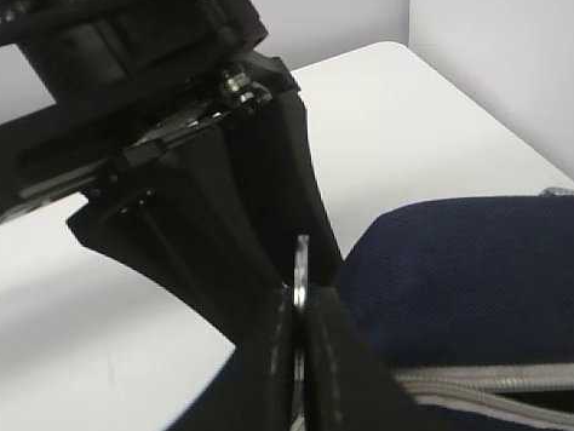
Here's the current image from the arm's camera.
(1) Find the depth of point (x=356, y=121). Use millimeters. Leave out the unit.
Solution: 680
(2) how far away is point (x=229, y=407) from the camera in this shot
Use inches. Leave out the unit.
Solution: 3.0
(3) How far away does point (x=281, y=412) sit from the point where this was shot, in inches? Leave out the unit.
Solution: 3.0
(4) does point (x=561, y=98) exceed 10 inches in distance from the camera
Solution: Yep.
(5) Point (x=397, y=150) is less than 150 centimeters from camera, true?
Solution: Yep.
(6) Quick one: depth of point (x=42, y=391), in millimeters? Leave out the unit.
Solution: 464
